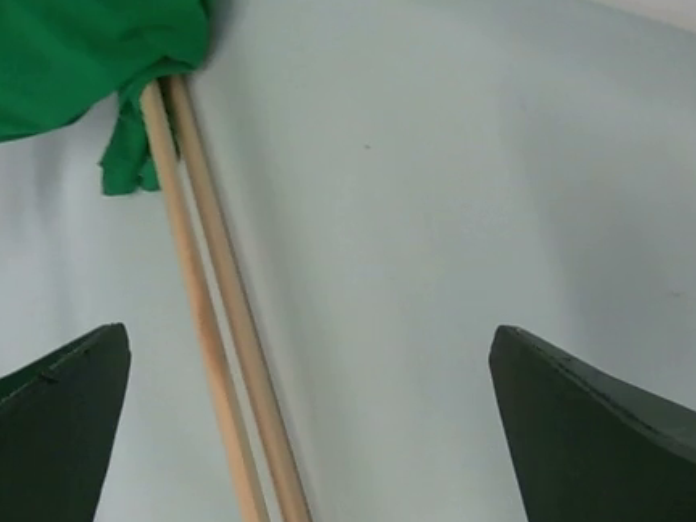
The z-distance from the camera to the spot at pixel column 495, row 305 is 13.4 inches.
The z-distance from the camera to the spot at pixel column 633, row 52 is 12.2 inches.
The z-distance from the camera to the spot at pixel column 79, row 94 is 19.4 inches.
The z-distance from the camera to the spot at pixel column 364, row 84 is 16.3 inches.
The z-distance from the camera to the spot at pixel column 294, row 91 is 17.9 inches.
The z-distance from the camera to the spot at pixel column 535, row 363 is 4.8 inches.
